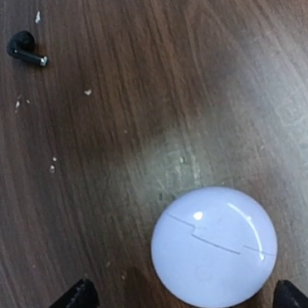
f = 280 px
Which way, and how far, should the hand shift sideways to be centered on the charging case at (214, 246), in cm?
1.1 centimeters right.
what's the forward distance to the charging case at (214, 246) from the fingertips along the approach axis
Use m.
~0.013 meters.
